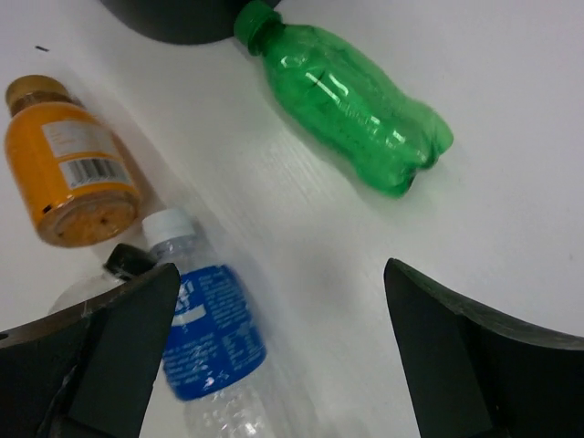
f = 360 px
If this camera image were flipped horizontally twice, which side of the blue label at pixel x=215, y=347 would the bottle at pixel x=343, y=99 be on: right or left? right
If y grows downward from the top of the photo, does the green cap at pixel x=256, y=14 have a smaller y than the bottle at pixel x=343, y=99? yes
